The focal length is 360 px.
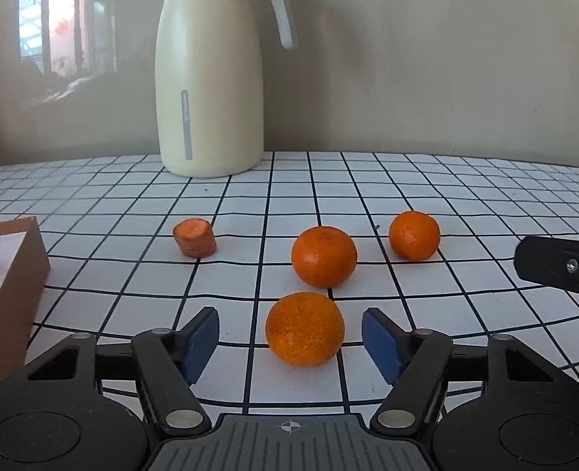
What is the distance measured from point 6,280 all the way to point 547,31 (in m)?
0.754

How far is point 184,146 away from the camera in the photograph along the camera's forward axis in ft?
1.261

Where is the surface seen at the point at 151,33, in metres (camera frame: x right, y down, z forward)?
(-0.206, -0.297, 0.447)

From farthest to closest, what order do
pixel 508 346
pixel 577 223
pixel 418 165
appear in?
pixel 418 165
pixel 577 223
pixel 508 346

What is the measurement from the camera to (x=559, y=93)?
472 millimetres

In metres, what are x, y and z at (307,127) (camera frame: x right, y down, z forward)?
(0.027, -0.158, 0.517)

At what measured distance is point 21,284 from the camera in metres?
0.181

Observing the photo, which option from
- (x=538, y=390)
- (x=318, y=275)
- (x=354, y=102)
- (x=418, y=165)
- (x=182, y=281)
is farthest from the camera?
(x=354, y=102)

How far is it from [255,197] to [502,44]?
1.523 ft

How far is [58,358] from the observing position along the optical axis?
0.077 metres

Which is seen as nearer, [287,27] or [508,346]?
[508,346]

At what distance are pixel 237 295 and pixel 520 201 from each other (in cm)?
34.4

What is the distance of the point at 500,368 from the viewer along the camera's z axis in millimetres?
73

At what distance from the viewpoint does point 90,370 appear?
7.2 cm

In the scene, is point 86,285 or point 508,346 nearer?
point 508,346

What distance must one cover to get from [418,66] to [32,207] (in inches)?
21.75

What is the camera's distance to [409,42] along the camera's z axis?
0.454 m

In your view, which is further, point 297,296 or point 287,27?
point 287,27

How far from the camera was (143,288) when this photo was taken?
233mm

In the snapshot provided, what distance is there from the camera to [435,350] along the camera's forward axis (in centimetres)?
8.7

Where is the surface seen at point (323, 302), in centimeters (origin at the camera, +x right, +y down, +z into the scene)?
(1.6, 3.3, 17.6)

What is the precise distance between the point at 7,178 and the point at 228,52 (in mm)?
401

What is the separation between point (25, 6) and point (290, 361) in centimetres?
68.2
